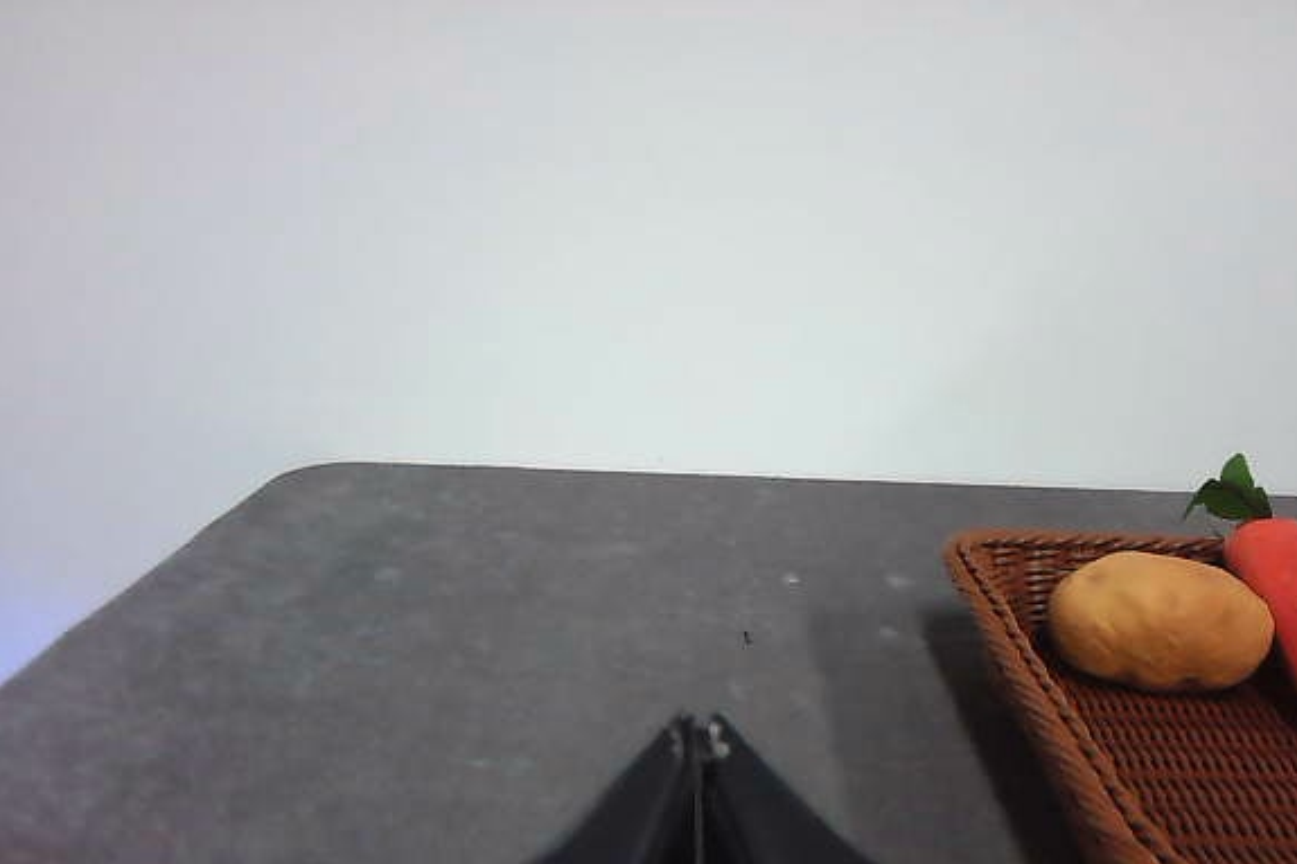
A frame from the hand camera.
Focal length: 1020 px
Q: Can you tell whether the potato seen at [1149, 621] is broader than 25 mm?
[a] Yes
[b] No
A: a
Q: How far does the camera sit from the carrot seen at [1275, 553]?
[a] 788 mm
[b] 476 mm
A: b
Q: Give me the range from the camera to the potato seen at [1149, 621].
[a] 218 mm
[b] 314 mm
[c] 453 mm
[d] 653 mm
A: c
